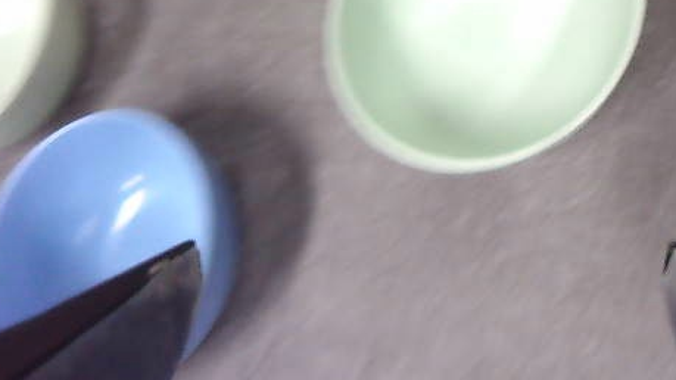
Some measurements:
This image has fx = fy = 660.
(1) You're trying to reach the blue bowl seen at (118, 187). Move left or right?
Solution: I'm going with left.
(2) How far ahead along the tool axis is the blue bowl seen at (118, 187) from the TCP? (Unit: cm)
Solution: Around 21.7 cm forward.
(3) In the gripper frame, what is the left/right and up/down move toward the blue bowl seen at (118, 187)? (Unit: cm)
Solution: Shift 17.5 cm left and 9.1 cm down.
